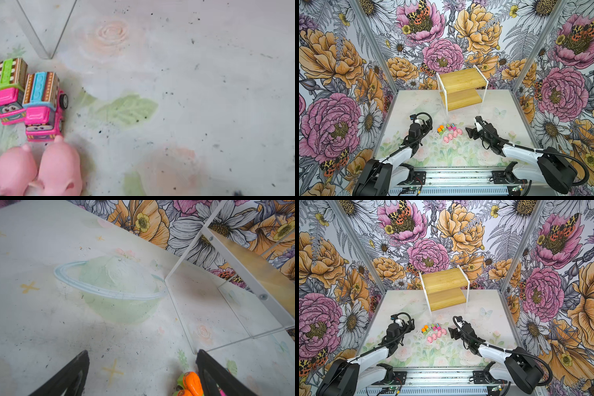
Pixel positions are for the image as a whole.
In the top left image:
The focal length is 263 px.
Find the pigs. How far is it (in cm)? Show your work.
Location: (59, 177)
Edges: (38, 169), (83, 187)
Size in pixels = √((83 − 38)² + (187 − 169)²) = 48 px
Real size ≈ 3.5 cm
Distance = focal length × real size / size in pixels = 263 × 3.5 / 48 = 19.2 cm
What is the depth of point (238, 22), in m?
0.272
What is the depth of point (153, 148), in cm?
21.1
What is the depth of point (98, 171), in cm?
20.8
